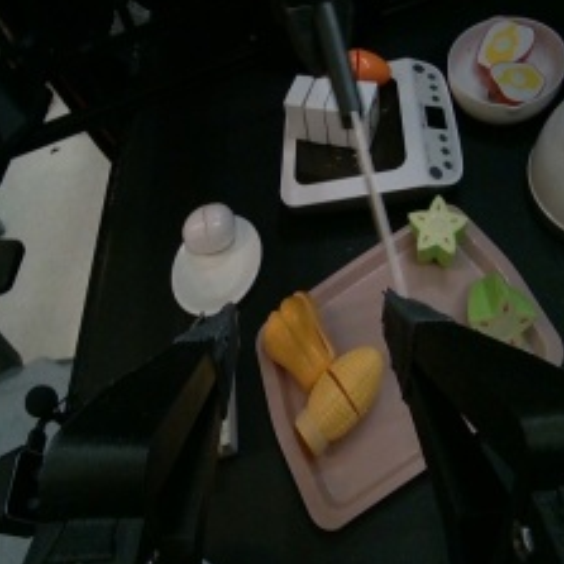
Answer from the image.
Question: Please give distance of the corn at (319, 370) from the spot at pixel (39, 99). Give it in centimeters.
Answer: around 53.3 cm

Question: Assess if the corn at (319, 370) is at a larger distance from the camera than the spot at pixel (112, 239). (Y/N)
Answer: N

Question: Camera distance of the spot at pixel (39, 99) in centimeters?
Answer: around 57.9 cm

